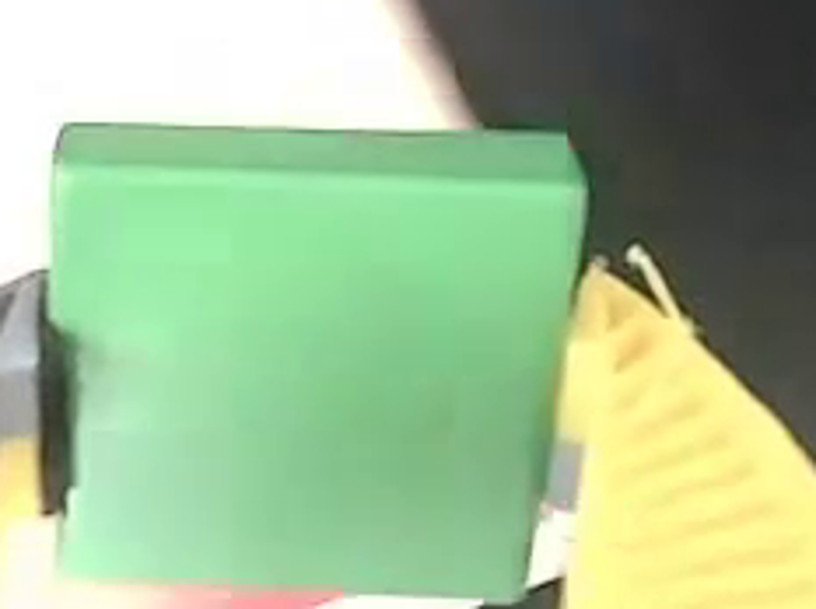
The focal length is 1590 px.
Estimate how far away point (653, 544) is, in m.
0.097
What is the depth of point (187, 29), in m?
0.204
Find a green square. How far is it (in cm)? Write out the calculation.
Location: (267, 435)
Opposite edges: (62, 342), (558, 369)
Size in the image = sqrt((558 - 62)^2 + (369 - 342)^2) = 497 px
Actual size: about 3.7 cm
Depth = focal length * actual size / size in the image = 1590 * 3.7 / 497 = 11.8 cm
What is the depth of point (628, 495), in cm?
10.2
